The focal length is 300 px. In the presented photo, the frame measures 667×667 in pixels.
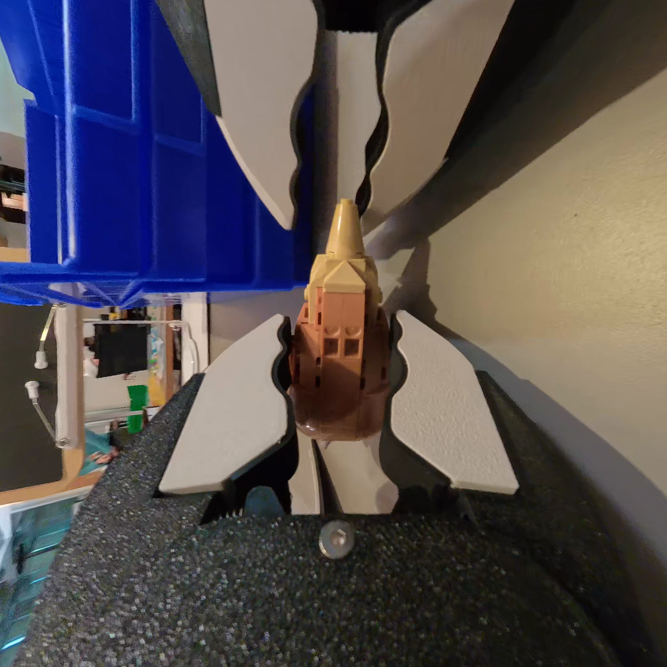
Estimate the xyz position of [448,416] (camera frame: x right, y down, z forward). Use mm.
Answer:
(30, 22, 76)

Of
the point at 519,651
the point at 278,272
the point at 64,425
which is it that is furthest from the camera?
the point at 64,425

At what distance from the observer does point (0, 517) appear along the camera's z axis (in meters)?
4.807

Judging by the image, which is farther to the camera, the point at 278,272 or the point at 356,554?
the point at 278,272

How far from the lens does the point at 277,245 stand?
178mm

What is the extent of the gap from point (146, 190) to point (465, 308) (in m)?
0.152

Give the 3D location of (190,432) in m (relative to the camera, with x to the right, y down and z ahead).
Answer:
(-0.035, 0.024, 0.073)

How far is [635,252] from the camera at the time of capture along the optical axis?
8.2 cm

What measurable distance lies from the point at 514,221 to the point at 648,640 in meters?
0.133

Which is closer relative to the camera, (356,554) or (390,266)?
(356,554)

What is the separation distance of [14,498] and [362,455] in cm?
51.8

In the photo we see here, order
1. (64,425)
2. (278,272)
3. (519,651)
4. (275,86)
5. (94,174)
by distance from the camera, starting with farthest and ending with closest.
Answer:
(64,425) → (278,272) → (94,174) → (275,86) → (519,651)

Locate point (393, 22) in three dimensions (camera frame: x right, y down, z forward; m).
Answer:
(0.015, -0.074, 0.072)

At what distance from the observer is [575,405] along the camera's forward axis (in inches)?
3.67

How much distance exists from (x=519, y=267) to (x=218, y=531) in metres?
0.119

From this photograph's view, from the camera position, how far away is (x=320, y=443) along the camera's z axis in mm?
207

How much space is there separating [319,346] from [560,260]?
0.088 metres

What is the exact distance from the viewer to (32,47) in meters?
0.252

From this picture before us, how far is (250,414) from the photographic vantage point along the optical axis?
78 mm

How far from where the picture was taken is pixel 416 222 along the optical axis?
143mm

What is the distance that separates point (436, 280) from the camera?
5.29 inches

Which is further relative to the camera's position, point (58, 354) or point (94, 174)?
point (58, 354)

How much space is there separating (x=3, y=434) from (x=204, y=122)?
0.505 m
